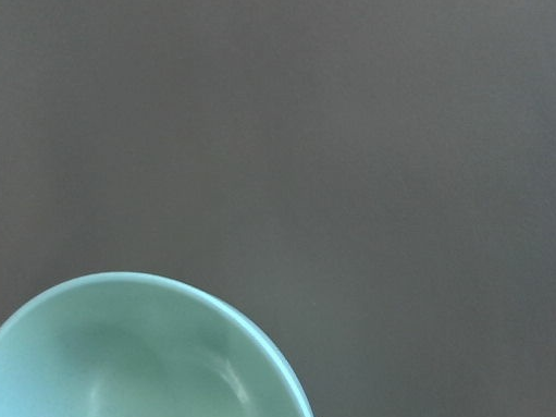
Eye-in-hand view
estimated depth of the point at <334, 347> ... 7.8 in
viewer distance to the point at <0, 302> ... 9.3 in
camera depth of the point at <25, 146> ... 9.4 in
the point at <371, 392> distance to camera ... 7.6 in
